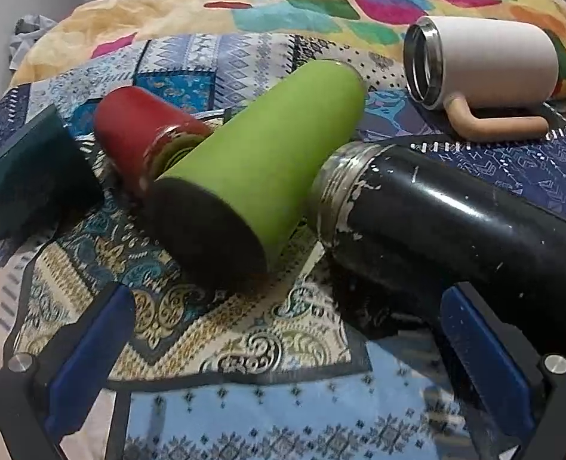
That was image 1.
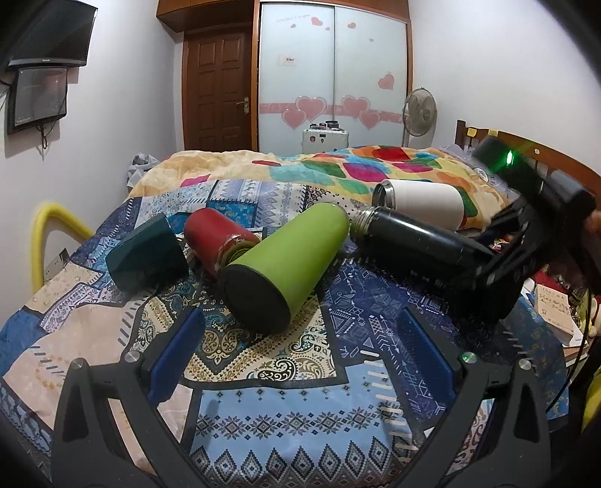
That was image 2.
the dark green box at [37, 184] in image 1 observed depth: 19.3 cm
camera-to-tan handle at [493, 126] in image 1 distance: 24.0 cm
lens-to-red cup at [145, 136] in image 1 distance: 19.1 cm
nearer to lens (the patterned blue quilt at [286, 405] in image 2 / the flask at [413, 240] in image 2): The patterned blue quilt
